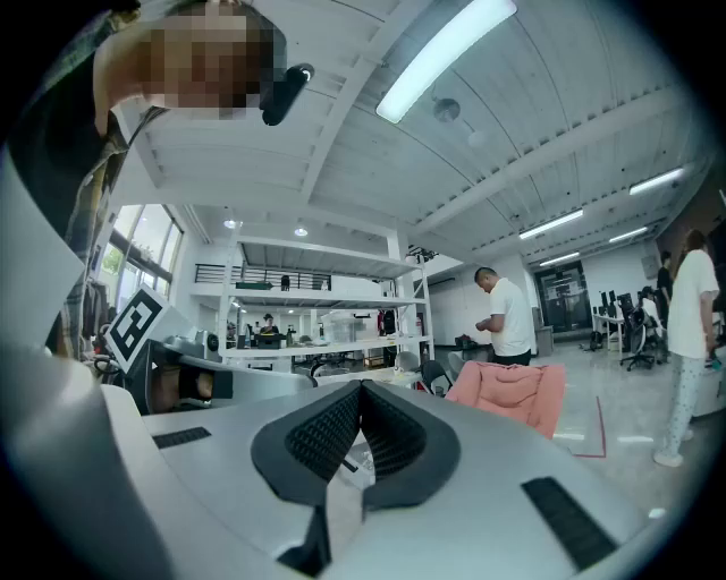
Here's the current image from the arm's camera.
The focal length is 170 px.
the point at x=252, y=197 to the chair at x=509, y=390 dist (meters): 3.0
the point at x=254, y=215 distance from lens (meters): 4.0
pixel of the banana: no banana visible
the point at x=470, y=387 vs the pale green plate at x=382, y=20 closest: not in frame
the point at x=522, y=308 depth from viewpoint (meters): 1.0
